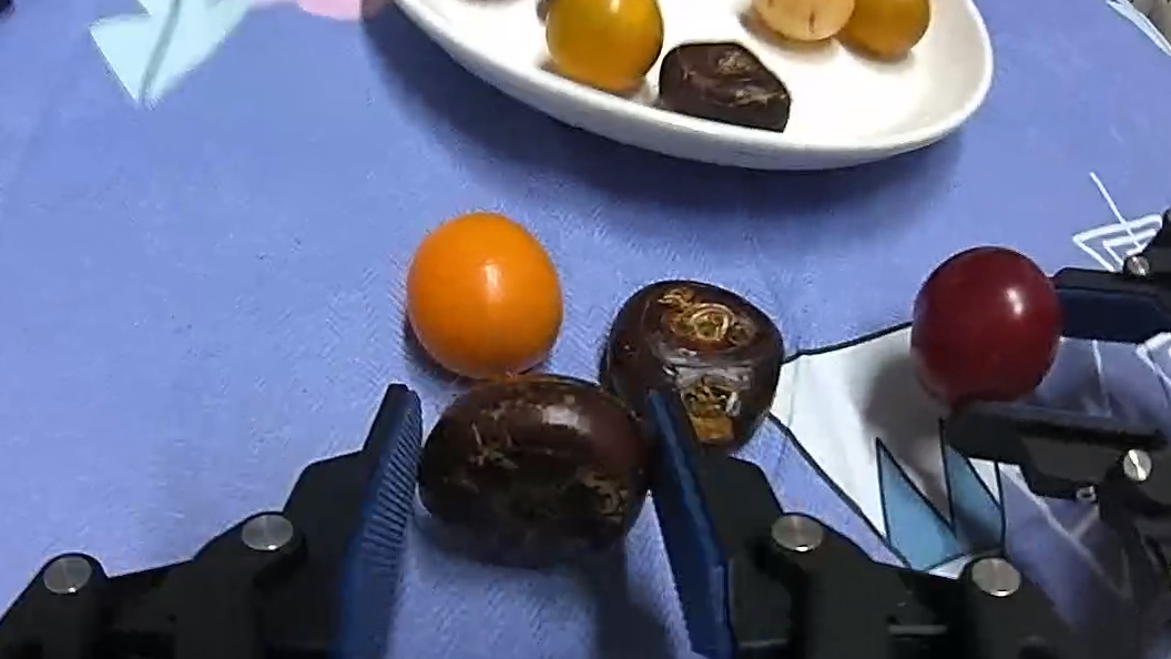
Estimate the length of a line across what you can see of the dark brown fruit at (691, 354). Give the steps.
Physical size ≈ 4.0 cm
Edge pixels: (617, 317), (773, 395)
Size in the image = sqrt((773 - 617)^2 + (395 - 317)^2) = 174 px
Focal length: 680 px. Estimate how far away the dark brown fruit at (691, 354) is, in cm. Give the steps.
Distance from the camera = focal length * physical size / size in the image = 680 * 4.0 / 174 = 15.6 cm
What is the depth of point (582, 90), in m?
0.172
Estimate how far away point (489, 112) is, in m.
0.218
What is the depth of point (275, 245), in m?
0.182
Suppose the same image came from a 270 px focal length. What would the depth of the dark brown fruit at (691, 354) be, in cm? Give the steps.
Distance from the camera = focal length * physical size / size in the image = 270 * 4.0 / 174 = 6.2 cm
